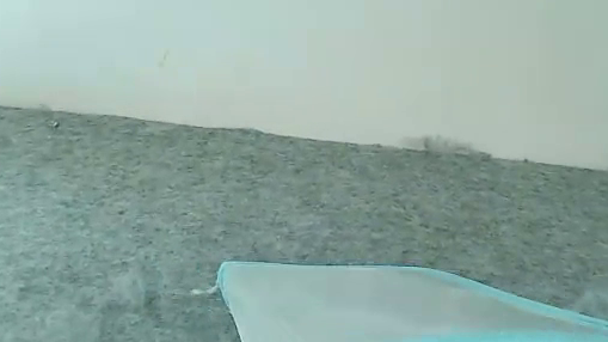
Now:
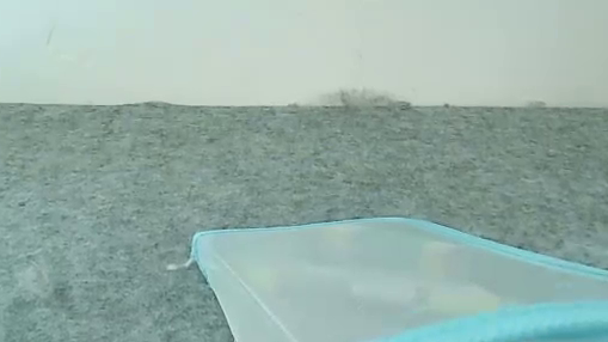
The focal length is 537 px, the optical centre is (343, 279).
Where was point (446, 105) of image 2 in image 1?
[525, 161]
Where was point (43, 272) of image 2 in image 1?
[138, 279]
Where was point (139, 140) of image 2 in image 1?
[230, 163]
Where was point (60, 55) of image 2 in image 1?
[169, 78]
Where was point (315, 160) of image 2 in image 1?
[395, 201]
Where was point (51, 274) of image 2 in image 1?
[143, 282]
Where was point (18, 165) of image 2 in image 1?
[119, 175]
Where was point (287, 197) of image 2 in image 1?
[365, 235]
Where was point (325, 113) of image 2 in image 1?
[407, 155]
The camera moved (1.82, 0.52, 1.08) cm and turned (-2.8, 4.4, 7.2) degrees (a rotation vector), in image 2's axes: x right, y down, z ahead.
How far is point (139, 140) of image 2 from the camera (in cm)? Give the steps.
Match in image 1: (230, 163)
Lens distortion: small
Without the rotation = (230, 163) rotated by (2.8, -4.4, -7.2) degrees = (169, 151)
Disparity in x = 169 − 139 = 30 px
Pixels from centre = 169 − 343 = -174 px
Depth = (focal length × move right − pixels from centre × move ahead) ÷ disparity = (537 × 1.82 − (-174) × 1.08) ÷ 30 = (977.34 − (-187.92)) ÷ 30 = 1165.26 ÷ 30 = 38.8 cm
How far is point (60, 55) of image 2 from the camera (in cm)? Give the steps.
Match in image 1: (169, 78)
Lens distortion: small
Without the rotation = (169, 78) rotated by (2.8, -4.4, -7.2) degrees = (91, 68)
Disparity in x = 91 − 60 = 31 px
Pixels from centre = 91 − 343 = -252 px
Depth = (focal length × move right − pixels from centre × move ahead) ÷ disparity = (537 × 1.82 − (-252) × 1.08) ÷ 31 = (977.34 − (-272.16)) ÷ 31 = 1249.5 ÷ 31 = 40.3 cm
